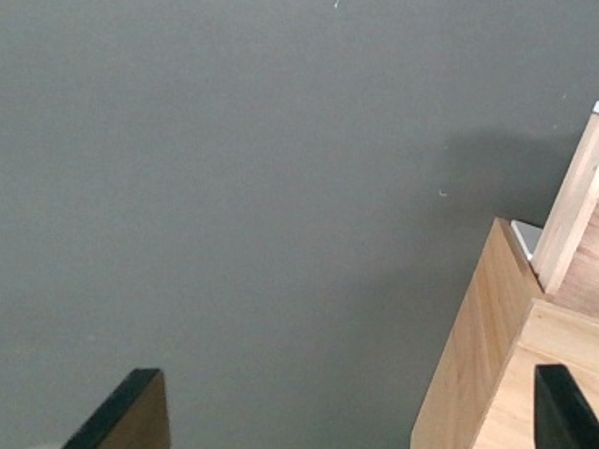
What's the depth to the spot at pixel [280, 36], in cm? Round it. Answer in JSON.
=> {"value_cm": 58}
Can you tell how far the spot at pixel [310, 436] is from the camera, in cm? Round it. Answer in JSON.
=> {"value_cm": 70}
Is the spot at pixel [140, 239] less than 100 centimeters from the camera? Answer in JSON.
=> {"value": true}
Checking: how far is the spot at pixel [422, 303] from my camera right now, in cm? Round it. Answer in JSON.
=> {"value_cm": 63}
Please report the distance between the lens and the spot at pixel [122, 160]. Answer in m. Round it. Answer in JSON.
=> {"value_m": 0.64}
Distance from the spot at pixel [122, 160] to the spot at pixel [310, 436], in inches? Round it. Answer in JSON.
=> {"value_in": 14}
